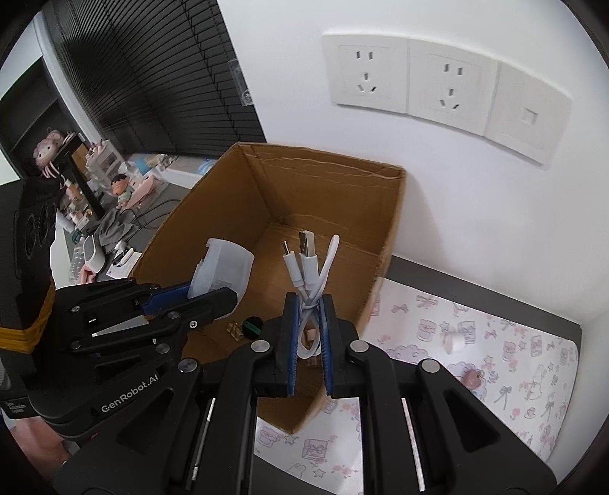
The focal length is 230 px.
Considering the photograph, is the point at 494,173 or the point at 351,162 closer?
the point at 494,173

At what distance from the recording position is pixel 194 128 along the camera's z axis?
484 millimetres

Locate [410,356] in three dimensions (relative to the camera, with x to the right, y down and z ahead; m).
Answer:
(0.177, 0.190, 0.327)

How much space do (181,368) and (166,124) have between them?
26.84 inches

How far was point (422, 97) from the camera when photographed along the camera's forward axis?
0.580ft

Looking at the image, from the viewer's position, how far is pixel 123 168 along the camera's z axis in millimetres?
771

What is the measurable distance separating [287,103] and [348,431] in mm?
492

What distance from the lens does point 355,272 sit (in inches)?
16.47

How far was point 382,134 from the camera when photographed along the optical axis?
0.802 feet

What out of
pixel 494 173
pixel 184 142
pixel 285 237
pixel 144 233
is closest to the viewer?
pixel 494 173

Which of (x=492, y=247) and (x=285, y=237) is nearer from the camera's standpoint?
(x=492, y=247)

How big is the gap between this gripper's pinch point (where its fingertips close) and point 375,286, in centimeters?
8.3

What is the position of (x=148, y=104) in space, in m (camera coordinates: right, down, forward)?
(-0.437, -0.387, 0.473)

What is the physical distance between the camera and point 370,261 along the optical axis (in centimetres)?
42.3

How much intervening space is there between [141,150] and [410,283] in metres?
1.040

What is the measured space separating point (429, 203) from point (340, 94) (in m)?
0.186

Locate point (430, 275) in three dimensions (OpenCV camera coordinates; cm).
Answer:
(24.0, 6.4, 39.6)

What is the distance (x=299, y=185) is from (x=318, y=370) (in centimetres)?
30.7

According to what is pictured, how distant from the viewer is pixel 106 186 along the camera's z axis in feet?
2.608

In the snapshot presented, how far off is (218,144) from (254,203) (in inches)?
7.57

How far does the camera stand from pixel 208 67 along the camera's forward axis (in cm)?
30.9

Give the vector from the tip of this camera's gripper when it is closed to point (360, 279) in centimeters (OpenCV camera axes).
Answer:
(10.2, 3.2, 27.9)

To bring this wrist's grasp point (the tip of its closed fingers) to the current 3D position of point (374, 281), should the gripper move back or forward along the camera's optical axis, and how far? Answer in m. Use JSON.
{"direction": "forward", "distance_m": 0.055}

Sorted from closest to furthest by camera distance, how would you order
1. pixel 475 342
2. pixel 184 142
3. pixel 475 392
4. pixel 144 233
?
pixel 475 392, pixel 475 342, pixel 184 142, pixel 144 233

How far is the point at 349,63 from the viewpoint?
0.609 ft

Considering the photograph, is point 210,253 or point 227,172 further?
point 227,172

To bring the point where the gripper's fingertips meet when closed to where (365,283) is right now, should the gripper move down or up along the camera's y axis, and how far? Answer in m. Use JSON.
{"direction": "down", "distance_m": 0.037}
